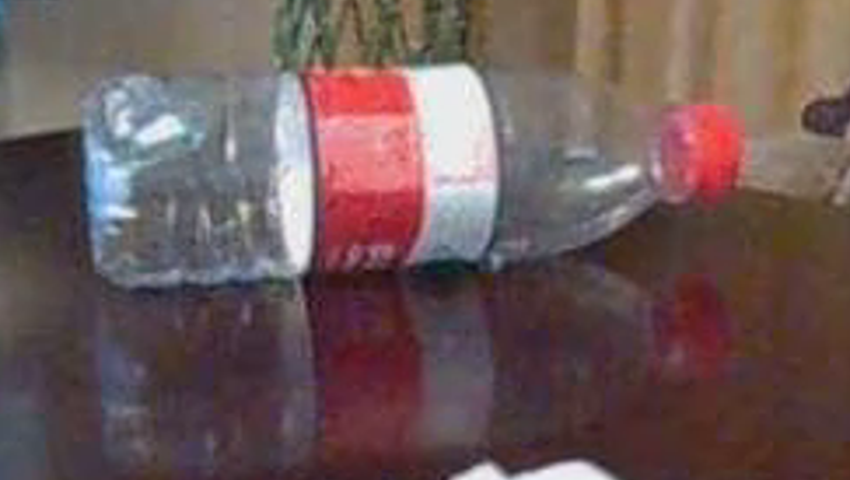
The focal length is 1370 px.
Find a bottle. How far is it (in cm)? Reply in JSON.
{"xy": [288, 173], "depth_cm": 39.3}
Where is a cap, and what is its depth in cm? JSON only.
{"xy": [697, 145], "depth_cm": 45.1}
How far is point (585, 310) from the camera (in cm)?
39.3
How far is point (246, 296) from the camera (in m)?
0.404
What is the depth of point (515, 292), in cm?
41.0
